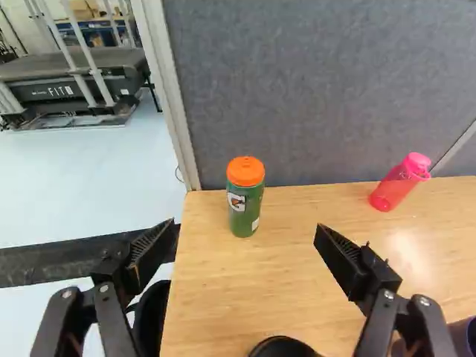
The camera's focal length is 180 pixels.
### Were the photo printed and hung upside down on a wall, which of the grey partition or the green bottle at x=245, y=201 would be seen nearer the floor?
the grey partition

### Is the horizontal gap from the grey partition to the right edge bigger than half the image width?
no

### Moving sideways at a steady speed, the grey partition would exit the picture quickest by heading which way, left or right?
right

